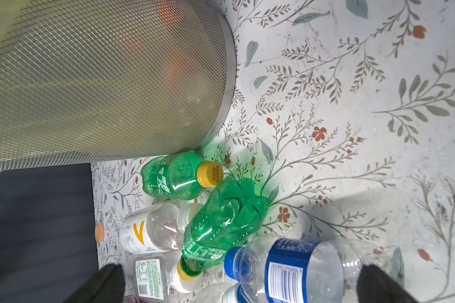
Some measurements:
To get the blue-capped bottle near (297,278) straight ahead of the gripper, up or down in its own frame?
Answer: down
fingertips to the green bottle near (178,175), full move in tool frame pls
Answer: 78 mm to the left, 113 mm down, 216 mm forward
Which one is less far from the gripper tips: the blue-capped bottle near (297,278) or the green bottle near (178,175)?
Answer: blue-capped bottle
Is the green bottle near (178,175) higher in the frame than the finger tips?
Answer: yes
